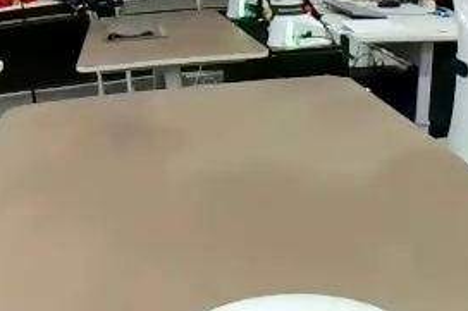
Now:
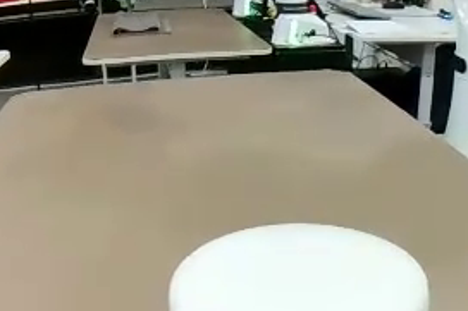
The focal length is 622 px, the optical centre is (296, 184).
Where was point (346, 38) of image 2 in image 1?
[342, 38]
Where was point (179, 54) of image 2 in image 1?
[174, 59]
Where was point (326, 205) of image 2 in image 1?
[332, 224]
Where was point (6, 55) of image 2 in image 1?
out of view
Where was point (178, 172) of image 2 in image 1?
[178, 191]
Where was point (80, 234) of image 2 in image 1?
[79, 261]
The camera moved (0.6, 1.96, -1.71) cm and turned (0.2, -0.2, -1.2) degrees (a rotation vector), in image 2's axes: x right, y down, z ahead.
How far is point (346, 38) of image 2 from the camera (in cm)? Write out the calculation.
In image 1: (342, 38)
Lens distortion: small
Without the rotation = (342, 38) rotated by (-0.2, 0.2, 1.2) degrees = (347, 41)
Shift in y = 41 - 38 = 3 px, too small to triangulate
Depth ≈ 206.4 cm
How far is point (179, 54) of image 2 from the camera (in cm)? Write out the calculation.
In image 1: (174, 59)
Lens distortion: small
Without the rotation = (174, 59) rotated by (-0.2, 0.2, 1.2) degrees = (179, 59)
Shift in y = 59 - 54 = 5 px, too small to triangulate
Depth ≈ 185.5 cm
